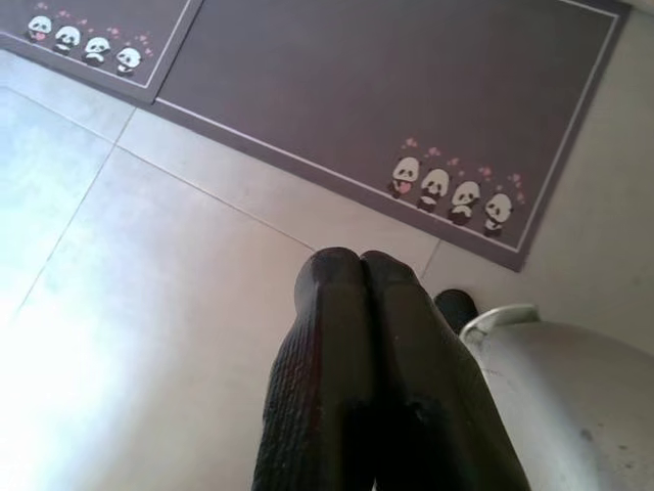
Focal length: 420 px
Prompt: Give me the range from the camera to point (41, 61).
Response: Around 74.0 cm.

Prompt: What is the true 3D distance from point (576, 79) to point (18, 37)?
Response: Approximately 95.1 cm.

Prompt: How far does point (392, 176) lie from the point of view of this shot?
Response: Its depth is about 63.2 cm.

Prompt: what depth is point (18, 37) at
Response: I'd say 75.2 cm.

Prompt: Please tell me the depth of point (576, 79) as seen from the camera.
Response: Roughly 61.9 cm.

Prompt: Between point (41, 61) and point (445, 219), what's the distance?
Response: Around 75.5 cm.

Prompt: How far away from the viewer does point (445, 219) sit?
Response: Close to 61.7 cm.

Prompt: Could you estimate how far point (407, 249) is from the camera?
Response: Close to 61.9 cm.

